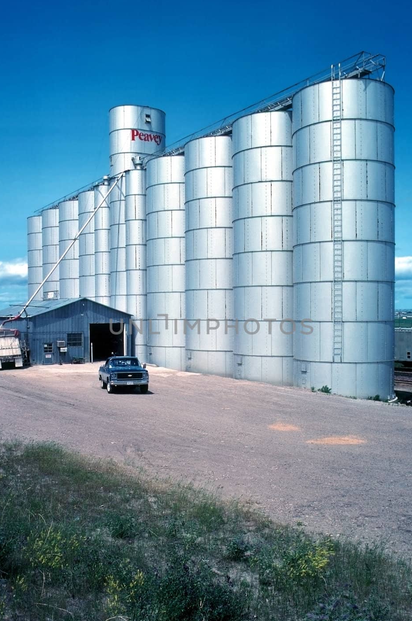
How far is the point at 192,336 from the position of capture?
42127mm

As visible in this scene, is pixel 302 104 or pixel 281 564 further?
pixel 302 104

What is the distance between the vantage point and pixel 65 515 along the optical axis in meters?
9.66

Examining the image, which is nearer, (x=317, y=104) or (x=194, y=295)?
(x=317, y=104)

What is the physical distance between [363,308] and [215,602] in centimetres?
2660

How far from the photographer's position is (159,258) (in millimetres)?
46211

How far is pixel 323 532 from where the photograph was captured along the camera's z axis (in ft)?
32.4

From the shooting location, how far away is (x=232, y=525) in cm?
980

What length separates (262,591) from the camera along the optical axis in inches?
281

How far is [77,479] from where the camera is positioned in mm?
12024

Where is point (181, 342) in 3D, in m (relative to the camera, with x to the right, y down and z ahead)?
(-1.98, 2.61, 44.71)

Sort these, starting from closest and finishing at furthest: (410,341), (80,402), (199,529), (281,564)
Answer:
(281,564) < (199,529) < (80,402) < (410,341)

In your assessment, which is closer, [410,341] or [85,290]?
[410,341]

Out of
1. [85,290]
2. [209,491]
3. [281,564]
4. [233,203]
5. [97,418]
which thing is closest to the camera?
[281,564]

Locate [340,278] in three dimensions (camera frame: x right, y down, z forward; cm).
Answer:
(758, -179, 3113)

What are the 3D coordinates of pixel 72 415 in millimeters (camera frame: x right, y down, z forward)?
(-5348, 4220, 22046)

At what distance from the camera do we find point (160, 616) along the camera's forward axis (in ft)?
19.0

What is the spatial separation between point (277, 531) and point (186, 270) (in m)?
34.3

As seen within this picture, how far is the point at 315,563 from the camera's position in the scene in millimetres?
7527

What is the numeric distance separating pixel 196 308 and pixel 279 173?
1168 cm

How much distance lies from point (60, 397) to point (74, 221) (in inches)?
1734

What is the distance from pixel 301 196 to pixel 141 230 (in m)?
22.0

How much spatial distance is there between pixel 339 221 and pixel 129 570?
26.9 m
